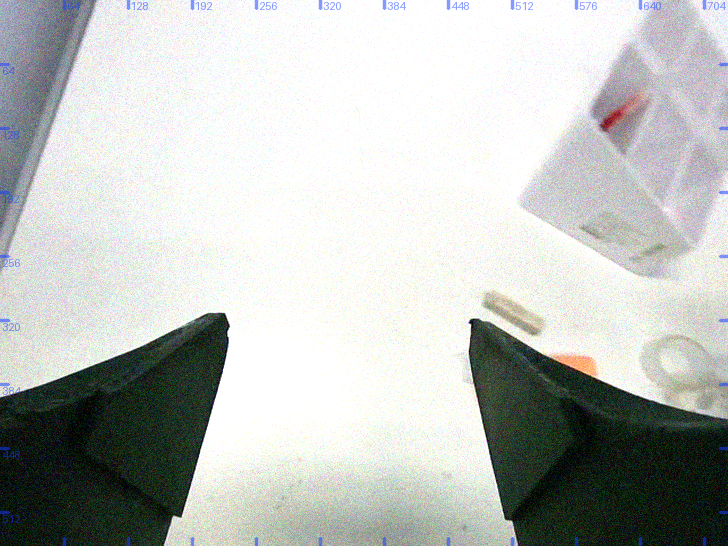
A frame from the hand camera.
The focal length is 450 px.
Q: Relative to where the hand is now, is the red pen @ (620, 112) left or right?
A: right
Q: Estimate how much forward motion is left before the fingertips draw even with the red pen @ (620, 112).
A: 0.274m
